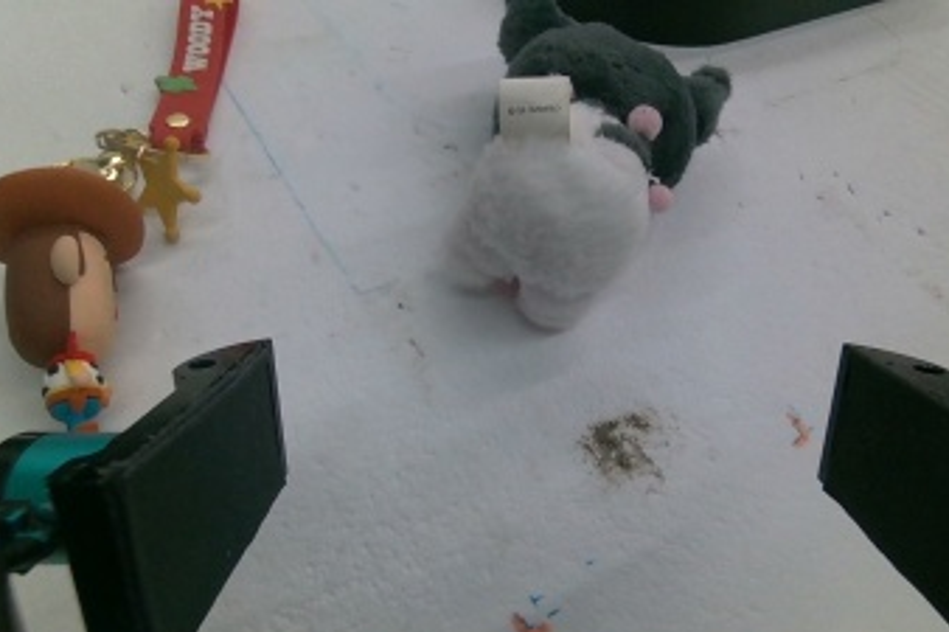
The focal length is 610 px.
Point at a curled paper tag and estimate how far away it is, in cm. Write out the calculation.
Position in the image: (534, 96)
Edges: (501, 108), (568, 108)
Apparent span = 568 - 501 = 67 px
Actual span ≈ 1.6 cm
Depth = focal length · actual span / apparent span = 610 · 1.6 / 67 = 14.6 cm
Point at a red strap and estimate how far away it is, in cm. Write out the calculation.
Position in the image: (192, 110)
Edges: (172, 68), (219, 79)
Apparent span = √((219 - 172)² + (79 - 68)²) = 48 px
Actual span ≈ 1.7 cm
Depth = focal length · actual span / apparent span = 610 · 1.7 / 48 = 21.6 cm
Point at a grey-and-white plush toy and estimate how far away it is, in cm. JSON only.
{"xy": [568, 195], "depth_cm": 14.7}
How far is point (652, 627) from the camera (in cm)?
14.2
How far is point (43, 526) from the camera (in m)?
0.065
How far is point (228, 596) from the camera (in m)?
0.133
